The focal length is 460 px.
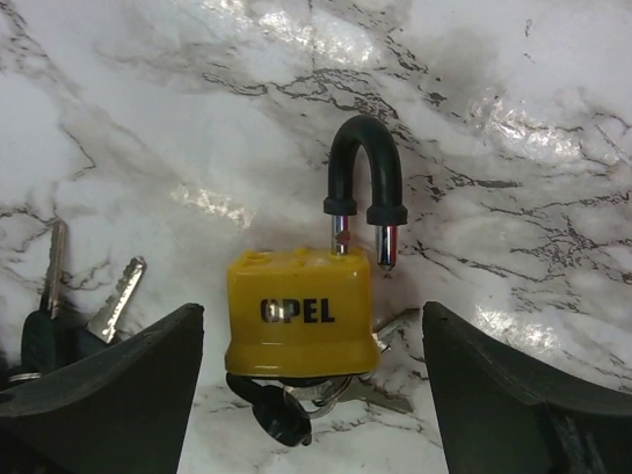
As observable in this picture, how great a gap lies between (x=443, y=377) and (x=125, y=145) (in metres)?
0.126

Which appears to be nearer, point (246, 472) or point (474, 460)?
point (474, 460)

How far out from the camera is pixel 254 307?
13.6 centimetres

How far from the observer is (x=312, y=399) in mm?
155

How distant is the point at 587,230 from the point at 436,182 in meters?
0.051

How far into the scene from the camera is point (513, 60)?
0.433 ft

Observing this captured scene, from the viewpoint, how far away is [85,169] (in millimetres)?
161

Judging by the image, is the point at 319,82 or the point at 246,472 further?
the point at 246,472

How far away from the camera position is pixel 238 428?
184 mm

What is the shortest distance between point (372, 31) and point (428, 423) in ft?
0.457

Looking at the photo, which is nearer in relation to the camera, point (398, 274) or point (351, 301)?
point (351, 301)

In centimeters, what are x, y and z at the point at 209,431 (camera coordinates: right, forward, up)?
(-4.4, 18.7, -8.1)

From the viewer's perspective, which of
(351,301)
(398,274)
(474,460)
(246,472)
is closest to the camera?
(474,460)

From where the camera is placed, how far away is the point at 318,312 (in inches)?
5.29

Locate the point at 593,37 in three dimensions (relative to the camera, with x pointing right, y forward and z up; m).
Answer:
(0.078, 0.127, 0.056)

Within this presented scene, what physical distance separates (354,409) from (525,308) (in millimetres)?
74

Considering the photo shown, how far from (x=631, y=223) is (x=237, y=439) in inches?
6.53

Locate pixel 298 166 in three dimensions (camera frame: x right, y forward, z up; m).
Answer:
(-0.006, 0.150, 0.023)

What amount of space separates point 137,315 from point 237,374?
0.058 metres

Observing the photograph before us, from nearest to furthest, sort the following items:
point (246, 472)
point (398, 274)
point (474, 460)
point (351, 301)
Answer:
point (474, 460) → point (351, 301) → point (398, 274) → point (246, 472)

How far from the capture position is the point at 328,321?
0.135m

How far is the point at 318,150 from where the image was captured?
0.147 metres

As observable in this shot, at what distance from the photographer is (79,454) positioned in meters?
0.077
